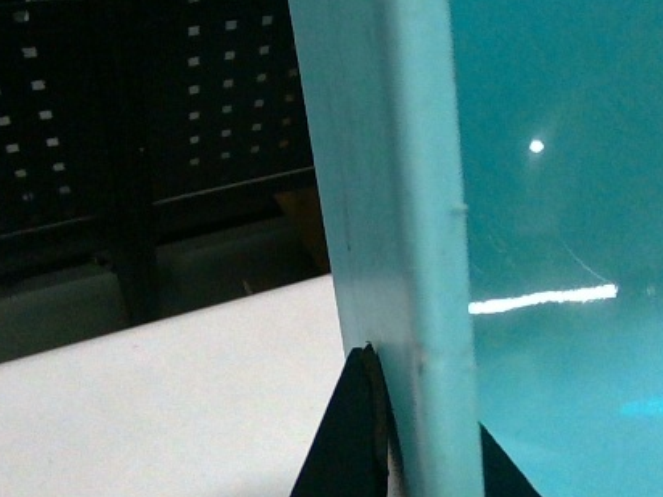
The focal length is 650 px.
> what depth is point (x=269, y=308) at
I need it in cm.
61.6 centimetres
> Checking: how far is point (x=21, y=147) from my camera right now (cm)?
62.7 centimetres
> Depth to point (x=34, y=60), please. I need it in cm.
57.5 centimetres
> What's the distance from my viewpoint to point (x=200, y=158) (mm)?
718 millimetres
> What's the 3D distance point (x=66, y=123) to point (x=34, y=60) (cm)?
7.5 centimetres
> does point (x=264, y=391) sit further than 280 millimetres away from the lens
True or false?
True
